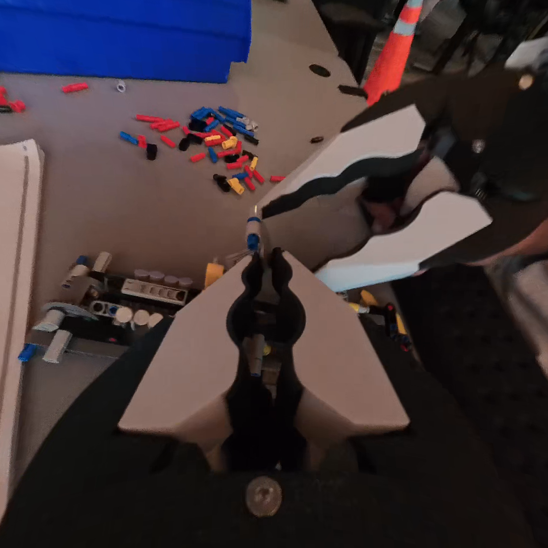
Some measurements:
Estimate depth: the blue bin at 88,16. A rough figure will do.
Roughly 269 mm
quick q: point 387,447 under 40 mm from the cam?
No
Tell me the depth offset from point 5,319 to point 299,63. A rough figure will do.
Roughly 314 mm
Between point 198,270 and point 131,54, which is nearer the lens?
Point 198,270
